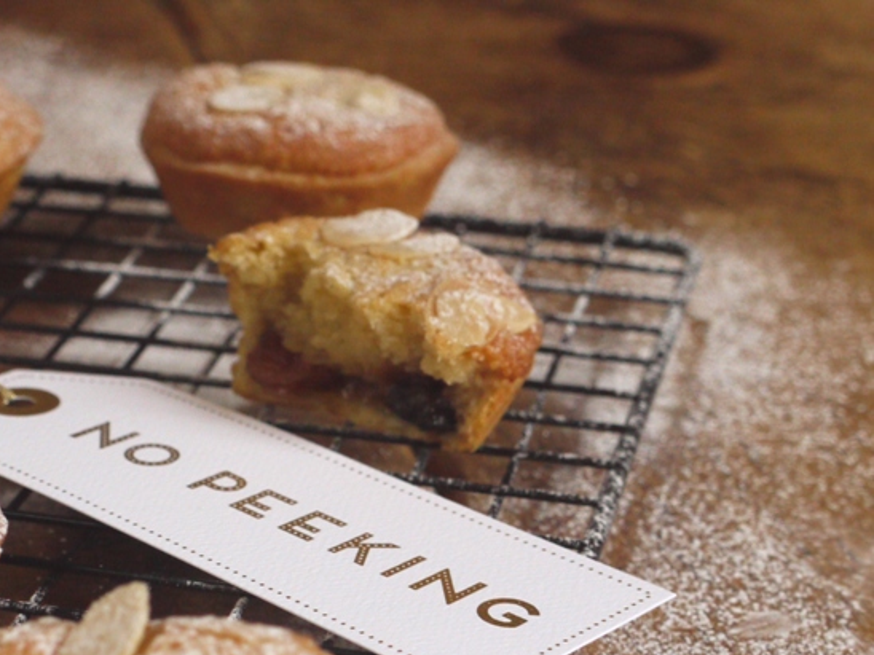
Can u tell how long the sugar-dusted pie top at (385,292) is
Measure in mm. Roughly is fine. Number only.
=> 57
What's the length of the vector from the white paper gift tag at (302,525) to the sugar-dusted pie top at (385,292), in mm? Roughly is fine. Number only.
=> 54
